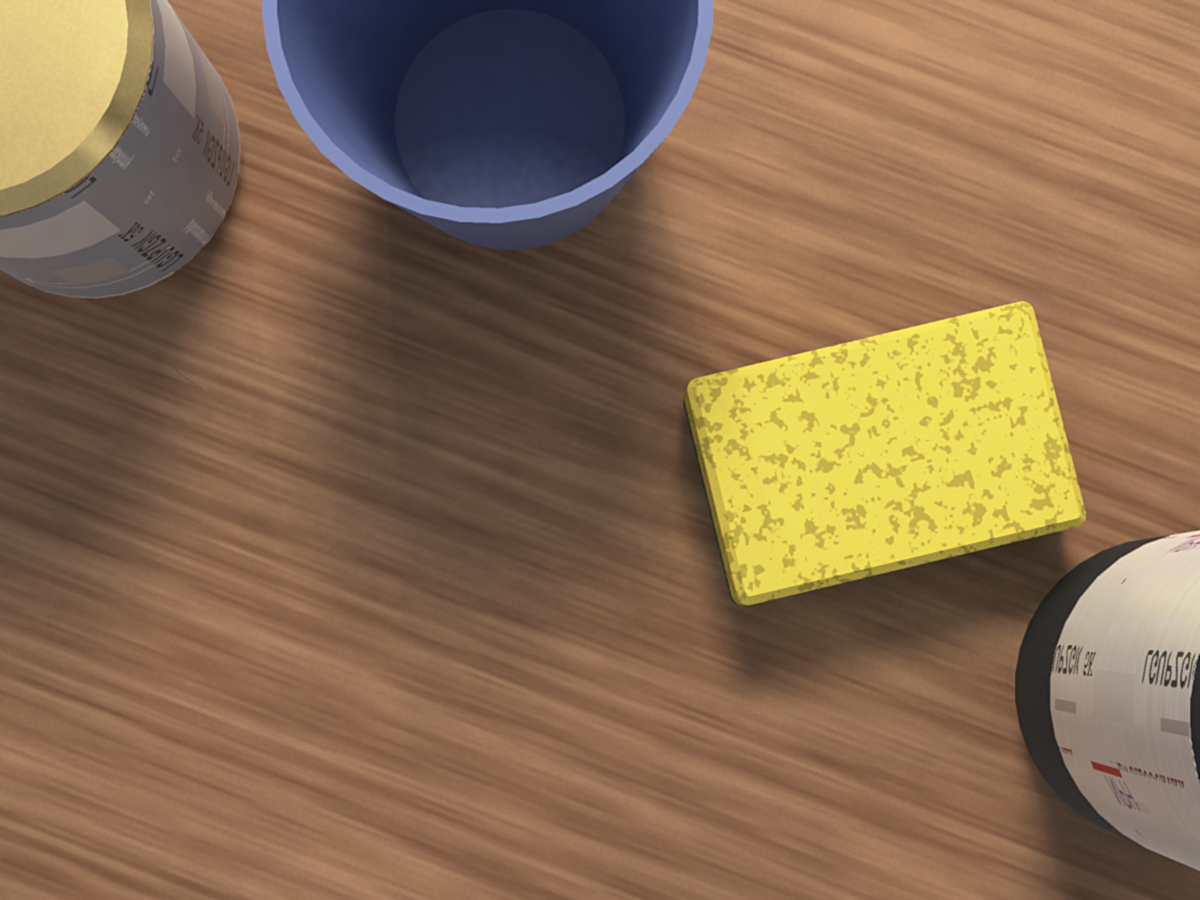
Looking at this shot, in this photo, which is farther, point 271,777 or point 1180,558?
point 271,777

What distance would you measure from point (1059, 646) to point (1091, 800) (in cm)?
3.5

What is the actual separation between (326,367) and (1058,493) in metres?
0.183

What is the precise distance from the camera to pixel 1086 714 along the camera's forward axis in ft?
1.412

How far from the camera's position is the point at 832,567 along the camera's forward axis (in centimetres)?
47.9

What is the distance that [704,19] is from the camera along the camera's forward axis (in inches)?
16.19

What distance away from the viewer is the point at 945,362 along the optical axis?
483 millimetres

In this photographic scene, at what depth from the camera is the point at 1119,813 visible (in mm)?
436

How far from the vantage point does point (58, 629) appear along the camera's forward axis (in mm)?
506

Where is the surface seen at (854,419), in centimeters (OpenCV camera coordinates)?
(6.0, -0.7, 48.2)

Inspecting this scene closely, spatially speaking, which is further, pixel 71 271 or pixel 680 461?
pixel 680 461

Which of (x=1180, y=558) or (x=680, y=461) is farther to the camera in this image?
(x=680, y=461)

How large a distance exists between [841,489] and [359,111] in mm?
144

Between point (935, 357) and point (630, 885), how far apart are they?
149 mm

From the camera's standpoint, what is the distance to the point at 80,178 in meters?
0.408

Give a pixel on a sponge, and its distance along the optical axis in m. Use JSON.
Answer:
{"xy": [882, 453], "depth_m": 0.481}

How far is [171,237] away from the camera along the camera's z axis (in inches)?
18.98

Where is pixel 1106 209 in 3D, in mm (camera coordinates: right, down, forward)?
(128, -61, 515)
